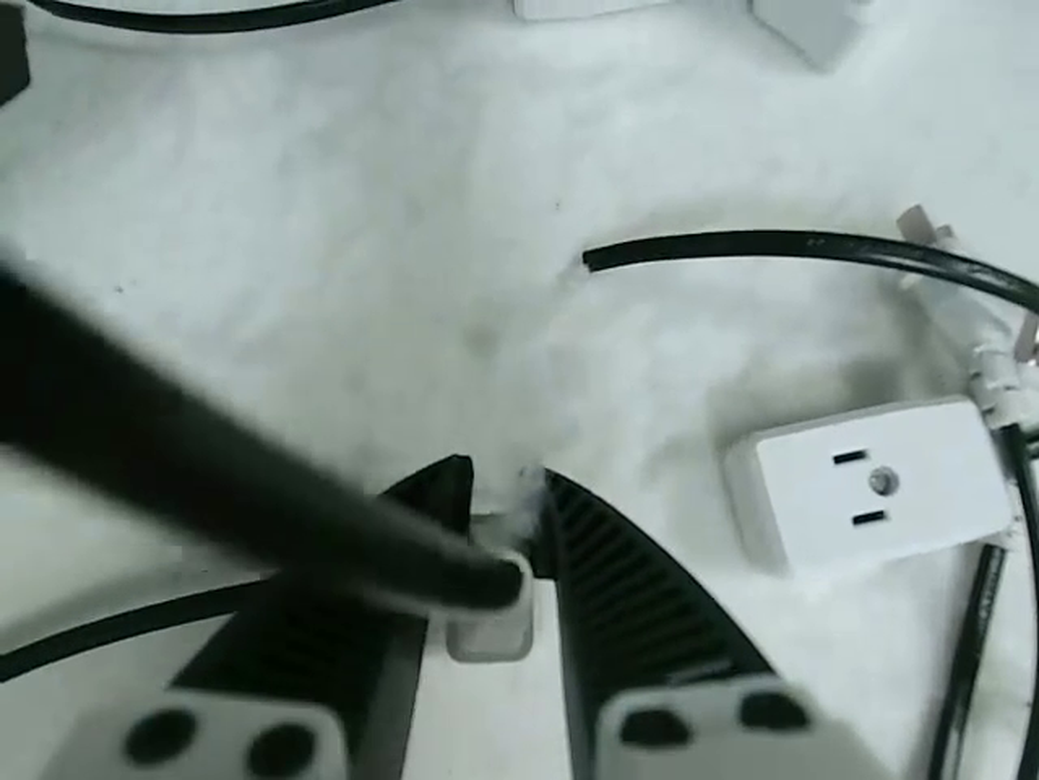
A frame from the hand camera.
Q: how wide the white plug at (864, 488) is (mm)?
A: 28 mm
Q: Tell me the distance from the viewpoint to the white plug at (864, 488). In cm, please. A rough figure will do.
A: 14 cm
